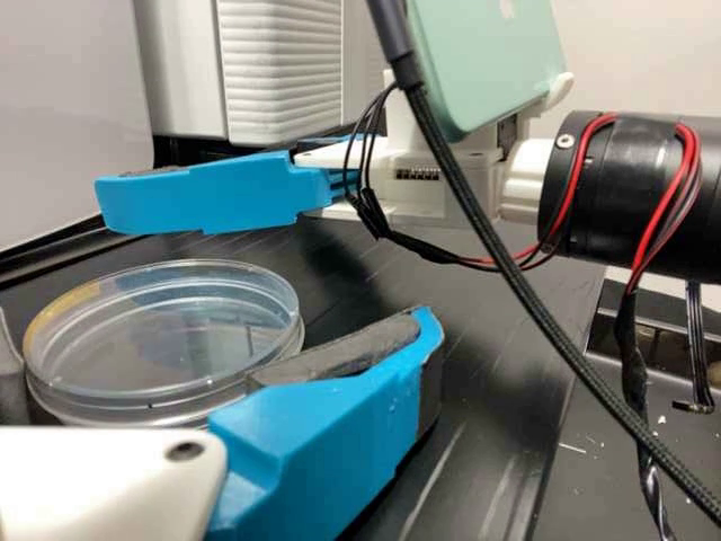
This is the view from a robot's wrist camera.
- What depth would a depth sensor at the camera report for the spot at (717, 193), in centimeters?
= 18.3
